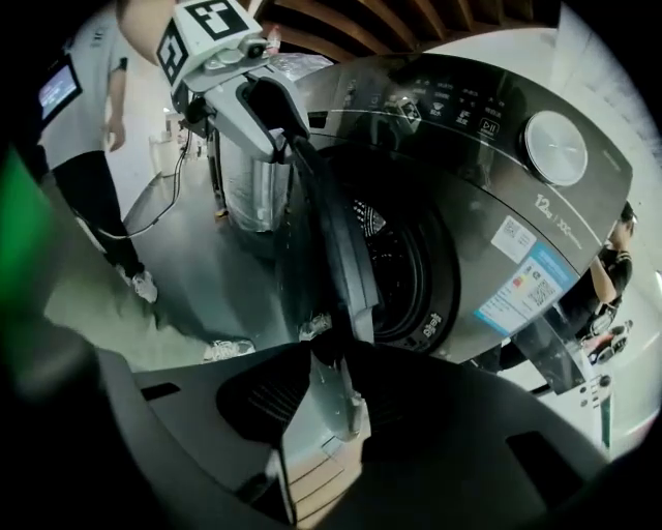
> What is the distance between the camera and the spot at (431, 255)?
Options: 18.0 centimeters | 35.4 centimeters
18.0 centimeters
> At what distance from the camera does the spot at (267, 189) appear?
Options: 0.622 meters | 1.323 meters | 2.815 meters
0.622 meters
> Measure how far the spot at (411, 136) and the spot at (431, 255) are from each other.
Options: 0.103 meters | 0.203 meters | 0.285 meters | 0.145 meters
0.145 meters
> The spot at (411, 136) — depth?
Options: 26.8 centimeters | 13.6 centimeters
13.6 centimeters
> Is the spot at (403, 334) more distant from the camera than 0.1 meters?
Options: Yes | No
Yes
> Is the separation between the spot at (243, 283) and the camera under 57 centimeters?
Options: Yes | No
No
